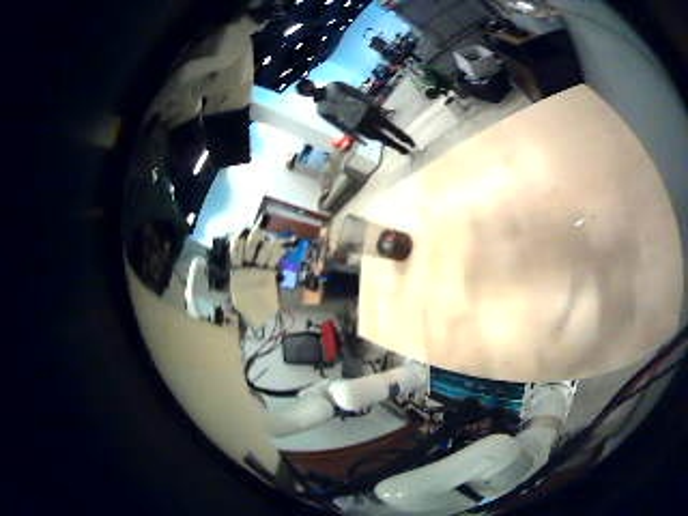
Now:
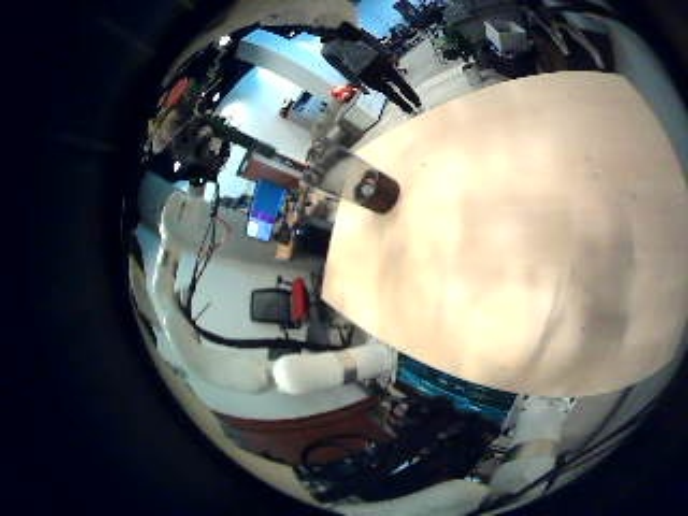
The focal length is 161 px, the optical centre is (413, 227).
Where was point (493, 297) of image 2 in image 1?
[489, 312]
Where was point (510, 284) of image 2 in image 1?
[500, 301]
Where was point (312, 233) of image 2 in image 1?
[336, 277]
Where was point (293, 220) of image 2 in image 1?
[319, 268]
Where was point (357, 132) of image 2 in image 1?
[363, 178]
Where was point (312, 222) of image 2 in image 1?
[335, 267]
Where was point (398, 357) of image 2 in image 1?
[431, 372]
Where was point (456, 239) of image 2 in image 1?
[459, 275]
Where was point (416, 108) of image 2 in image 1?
[411, 149]
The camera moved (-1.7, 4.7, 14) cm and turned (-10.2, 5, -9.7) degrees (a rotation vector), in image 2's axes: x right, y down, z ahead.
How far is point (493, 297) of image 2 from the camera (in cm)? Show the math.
Same point in image 1: (489, 312)
Lens distortion: too large to triangulate
Estimated depth ≈ 25.1 cm
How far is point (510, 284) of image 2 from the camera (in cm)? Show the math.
Same point in image 1: (500, 301)
Lens distortion: too large to triangulate
Estimated depth ≈ 24.0 cm
